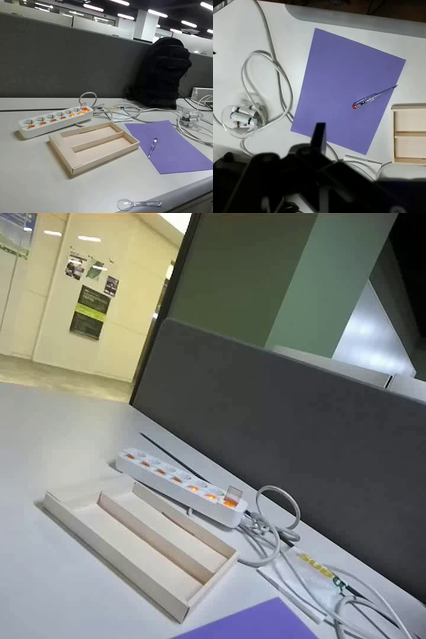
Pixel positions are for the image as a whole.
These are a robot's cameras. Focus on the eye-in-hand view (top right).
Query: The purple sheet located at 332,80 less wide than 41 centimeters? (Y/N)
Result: Y.
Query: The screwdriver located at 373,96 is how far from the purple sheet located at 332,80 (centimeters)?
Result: 12.8 centimeters.
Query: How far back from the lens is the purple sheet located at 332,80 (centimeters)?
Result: 63.3 centimeters.
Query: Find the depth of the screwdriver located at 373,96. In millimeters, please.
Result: 624 millimeters.
